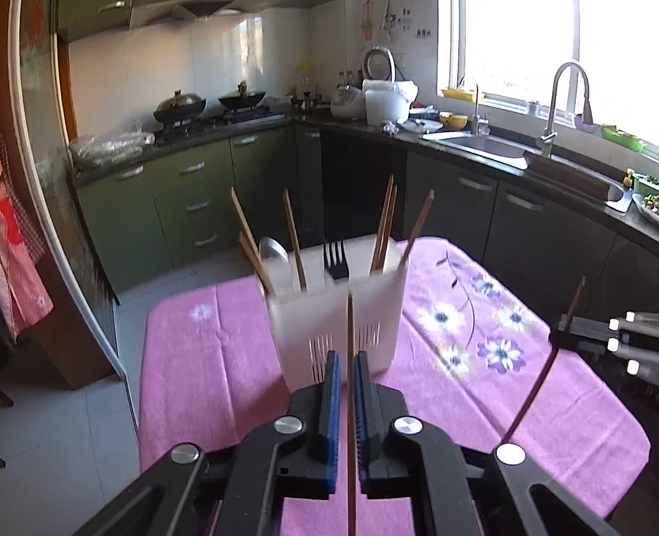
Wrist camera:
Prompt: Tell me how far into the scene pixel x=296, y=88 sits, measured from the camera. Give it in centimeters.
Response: 213.5 centimeters from the camera.

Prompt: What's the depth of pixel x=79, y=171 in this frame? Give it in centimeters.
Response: Roughly 126.8 centimeters.

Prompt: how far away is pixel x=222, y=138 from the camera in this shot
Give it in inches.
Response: I'd estimate 62.8 inches.

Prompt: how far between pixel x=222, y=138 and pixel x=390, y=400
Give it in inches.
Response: It comes to 69.8 inches.

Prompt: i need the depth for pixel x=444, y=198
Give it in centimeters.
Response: That's 109.9 centimeters.

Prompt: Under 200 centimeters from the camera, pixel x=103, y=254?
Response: yep

